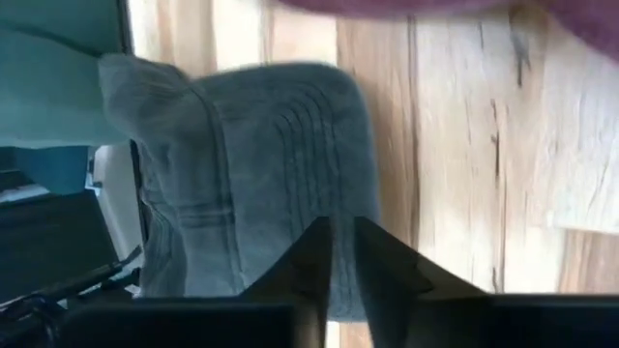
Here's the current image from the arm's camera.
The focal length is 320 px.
Along the gripper's forward direction, how far do the fingertips have left to the grey hat at (261, 174)? In millimetres, please. Reply in plain English.
Answer: 35 mm ahead.
How far is the grey hat at (261, 174) from the tool's pointing line, up or down, in the wrist camera image? In millimetres, please. Reply in plain English.
Answer: Go 7 mm up.
what's the side-to-side gap from the fingers to the grey hat at (261, 174)
In millimetres, please. Reply in plain English.
Answer: Roughly 35 mm to the left.
